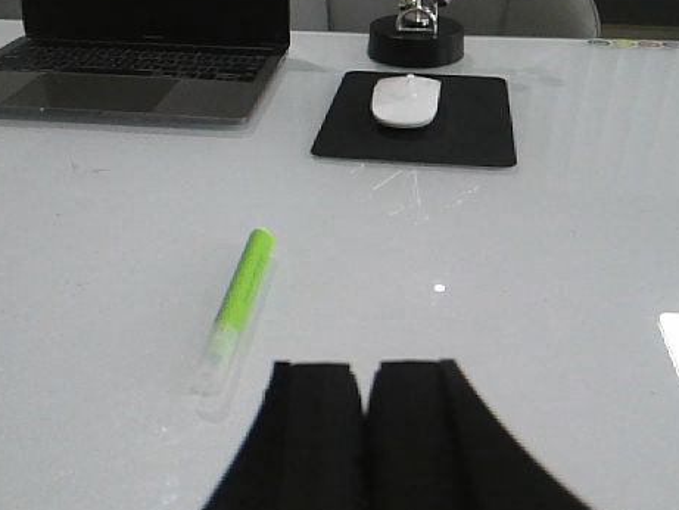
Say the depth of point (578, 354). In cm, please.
It's roughly 37.6 cm from the lens.
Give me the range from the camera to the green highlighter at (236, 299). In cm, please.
The camera is 39.5 cm from the green highlighter at (236, 299).
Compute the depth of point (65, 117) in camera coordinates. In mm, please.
The camera is 639 mm from point (65, 117).
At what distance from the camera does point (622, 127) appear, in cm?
Estimated at 62.3 cm.
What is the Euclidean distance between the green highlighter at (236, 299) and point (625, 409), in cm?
Estimated: 20.2 cm.
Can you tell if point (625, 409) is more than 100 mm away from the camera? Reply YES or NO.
YES
